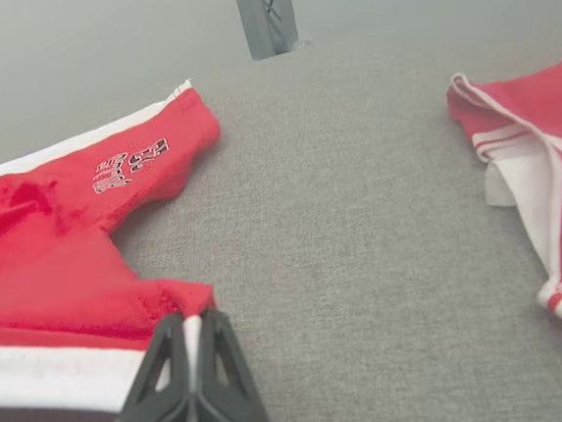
the garment near (1, 254) depth (from camera) (centimetres): 29.5
the spot at pixel (250, 115) vs the spot at pixel (372, 340) nearer: spot at pixel (372, 340)
measured depth of the spot at pixel (92, 130) (centimetres): 42.0
sensor-to-spot at pixel (504, 407) distance (centimetres): 18.9
further back: the spot at pixel (489, 393) or the spot at pixel (428, 119): spot at pixel (428, 119)
the garment near (1, 254) to the spot at pixel (250, 115) straight line (centimetres): 20.6
